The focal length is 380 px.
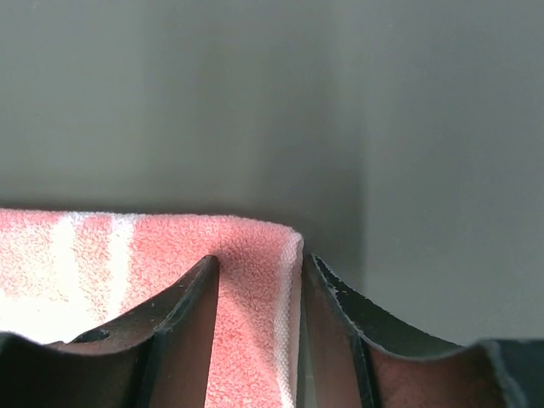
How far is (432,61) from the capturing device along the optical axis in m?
0.135

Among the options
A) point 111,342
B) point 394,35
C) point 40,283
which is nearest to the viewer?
point 111,342

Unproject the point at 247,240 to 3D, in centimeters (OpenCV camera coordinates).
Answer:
(-0.9, 1.4, 14.1)

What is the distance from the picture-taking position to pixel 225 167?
0.154 meters

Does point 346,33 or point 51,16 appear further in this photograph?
point 51,16

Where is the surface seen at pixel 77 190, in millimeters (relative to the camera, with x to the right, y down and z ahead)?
(-86, -6, 168)

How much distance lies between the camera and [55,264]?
156mm

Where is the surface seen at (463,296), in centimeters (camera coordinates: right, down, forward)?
(7.1, 3.4, 14.1)

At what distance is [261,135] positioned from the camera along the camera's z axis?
150mm

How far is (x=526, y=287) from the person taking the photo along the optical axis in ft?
0.449

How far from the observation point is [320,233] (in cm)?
14.9

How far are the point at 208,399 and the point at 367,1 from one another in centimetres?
16.6

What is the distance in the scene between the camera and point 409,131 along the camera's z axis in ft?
0.457

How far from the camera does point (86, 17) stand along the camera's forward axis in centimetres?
15.9

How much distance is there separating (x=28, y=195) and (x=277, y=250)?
120 millimetres

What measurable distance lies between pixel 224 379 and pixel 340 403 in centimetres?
8.8

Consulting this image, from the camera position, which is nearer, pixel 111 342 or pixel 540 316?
pixel 111 342

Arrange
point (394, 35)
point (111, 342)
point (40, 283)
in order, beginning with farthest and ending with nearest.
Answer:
point (40, 283) → point (394, 35) → point (111, 342)

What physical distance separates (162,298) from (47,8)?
5.59 inches

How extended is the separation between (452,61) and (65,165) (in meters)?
0.161

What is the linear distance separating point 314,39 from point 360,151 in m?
0.045

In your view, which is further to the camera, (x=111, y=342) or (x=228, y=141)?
(x=228, y=141)

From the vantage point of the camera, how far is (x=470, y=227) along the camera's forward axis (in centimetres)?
13.9
